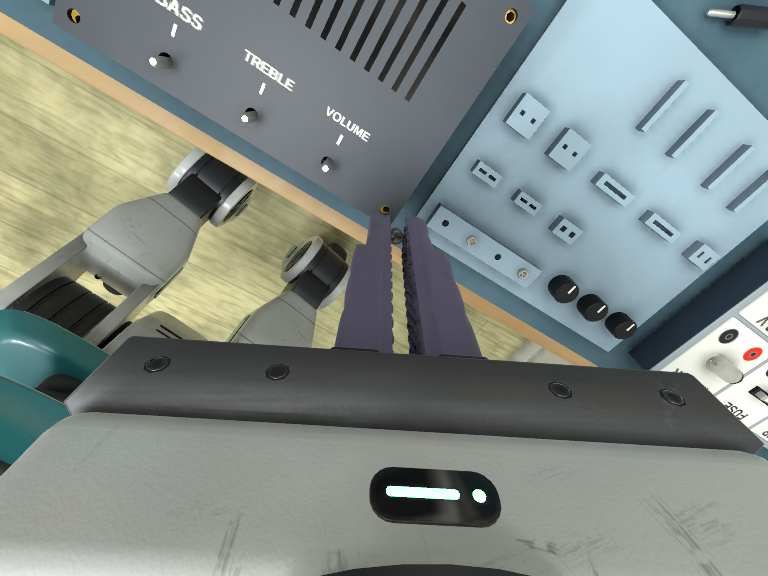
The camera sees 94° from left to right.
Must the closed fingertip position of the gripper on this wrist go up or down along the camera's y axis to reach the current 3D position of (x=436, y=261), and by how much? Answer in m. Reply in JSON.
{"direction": "down", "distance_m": 0.019}

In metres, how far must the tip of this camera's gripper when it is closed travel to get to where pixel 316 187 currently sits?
0.12

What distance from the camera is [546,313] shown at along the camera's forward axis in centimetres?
34.6

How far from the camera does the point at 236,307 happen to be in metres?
1.30

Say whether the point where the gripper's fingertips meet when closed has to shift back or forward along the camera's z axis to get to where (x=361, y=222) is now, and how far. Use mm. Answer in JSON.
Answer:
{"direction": "forward", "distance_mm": 102}

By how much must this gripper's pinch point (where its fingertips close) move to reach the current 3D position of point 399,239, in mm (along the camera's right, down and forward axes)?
(2, 2, 0)

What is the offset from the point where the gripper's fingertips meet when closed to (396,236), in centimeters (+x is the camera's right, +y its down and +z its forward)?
(0.0, 0.1, -0.1)

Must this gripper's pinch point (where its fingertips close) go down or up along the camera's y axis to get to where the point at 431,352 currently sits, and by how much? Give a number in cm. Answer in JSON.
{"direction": "down", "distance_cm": 4.8}

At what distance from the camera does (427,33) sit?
0.19 m

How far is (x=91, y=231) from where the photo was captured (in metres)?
0.50

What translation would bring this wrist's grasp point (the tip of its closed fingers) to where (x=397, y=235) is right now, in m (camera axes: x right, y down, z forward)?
(0.001, 0.000, -0.001)

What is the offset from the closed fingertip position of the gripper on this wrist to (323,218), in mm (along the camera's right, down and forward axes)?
(-59, -29, 100)

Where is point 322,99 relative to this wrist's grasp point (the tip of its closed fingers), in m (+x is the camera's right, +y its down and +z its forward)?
(-0.042, -0.078, -0.002)

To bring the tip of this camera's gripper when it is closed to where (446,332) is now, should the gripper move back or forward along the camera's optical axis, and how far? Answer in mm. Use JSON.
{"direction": "back", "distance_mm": 100}

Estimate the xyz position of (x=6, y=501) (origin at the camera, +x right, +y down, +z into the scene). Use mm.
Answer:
(-50, 28, 47)

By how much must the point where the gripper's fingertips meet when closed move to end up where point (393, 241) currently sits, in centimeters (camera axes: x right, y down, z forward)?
(-0.2, 0.4, -0.1)

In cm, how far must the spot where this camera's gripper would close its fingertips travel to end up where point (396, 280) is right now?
103.8
